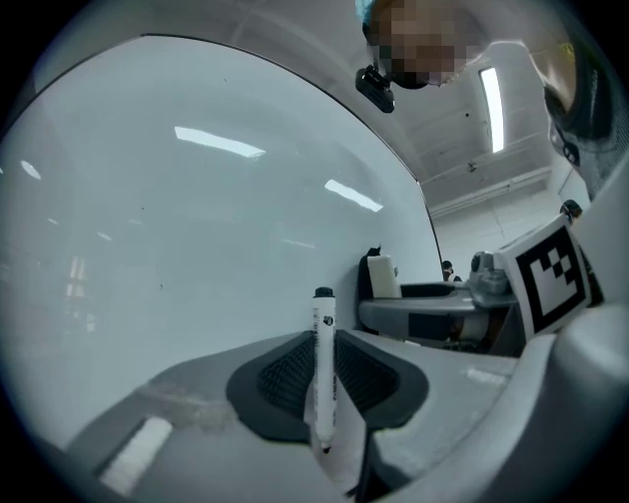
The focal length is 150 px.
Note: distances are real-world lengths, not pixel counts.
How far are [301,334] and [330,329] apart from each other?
2.2cm

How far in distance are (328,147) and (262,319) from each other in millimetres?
248

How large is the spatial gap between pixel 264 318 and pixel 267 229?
0.236ft

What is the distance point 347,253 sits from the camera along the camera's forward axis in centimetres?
17.4

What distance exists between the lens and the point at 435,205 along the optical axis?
2.069 metres

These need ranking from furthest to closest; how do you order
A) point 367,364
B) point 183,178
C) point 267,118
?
point 267,118, point 183,178, point 367,364

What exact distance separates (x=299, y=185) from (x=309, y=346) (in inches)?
5.97

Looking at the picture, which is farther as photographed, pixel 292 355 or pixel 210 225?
pixel 210 225

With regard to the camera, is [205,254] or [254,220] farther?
[254,220]

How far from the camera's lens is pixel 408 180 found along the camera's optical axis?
1.573 ft

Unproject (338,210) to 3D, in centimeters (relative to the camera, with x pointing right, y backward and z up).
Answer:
(3.1, -18.4, 5.2)

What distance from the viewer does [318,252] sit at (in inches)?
5.87

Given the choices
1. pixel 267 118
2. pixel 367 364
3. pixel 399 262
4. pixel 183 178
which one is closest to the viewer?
pixel 367 364

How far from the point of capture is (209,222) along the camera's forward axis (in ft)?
0.315

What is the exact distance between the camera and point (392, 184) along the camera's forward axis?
340mm

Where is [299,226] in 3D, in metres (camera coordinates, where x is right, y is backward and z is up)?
(-0.015, -0.143, 0.025)

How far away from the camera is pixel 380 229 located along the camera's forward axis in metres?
0.236

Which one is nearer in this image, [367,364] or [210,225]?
[367,364]

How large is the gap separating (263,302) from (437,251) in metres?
0.636

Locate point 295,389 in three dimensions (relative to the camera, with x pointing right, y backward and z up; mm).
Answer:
(-12, -73, -86)

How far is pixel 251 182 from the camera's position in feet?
0.401

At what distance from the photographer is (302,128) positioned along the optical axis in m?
0.182
